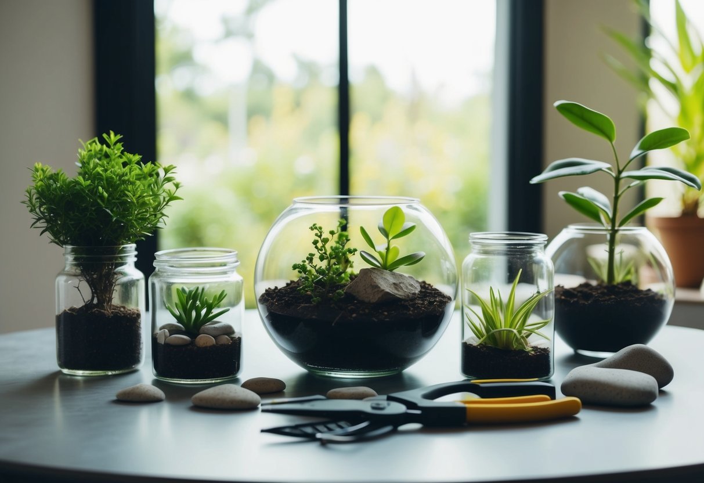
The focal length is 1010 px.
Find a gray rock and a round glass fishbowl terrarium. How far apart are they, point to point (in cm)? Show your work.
Gray rock: pixel (610, 386), depth ≈ 101.1 cm
Round glass fishbowl terrarium: pixel (356, 284), depth ≈ 108.1 cm
Offset across the image ≈ 27.3 cm
Depth offset = 108.1 - 101.1 = 7.0 cm
Total distance = √(offset across the image² + depth offset²) = √(27.3² + 7.0²) = 28.2 cm
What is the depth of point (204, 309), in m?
1.122
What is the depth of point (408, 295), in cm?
109.1
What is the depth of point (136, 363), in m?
1.147
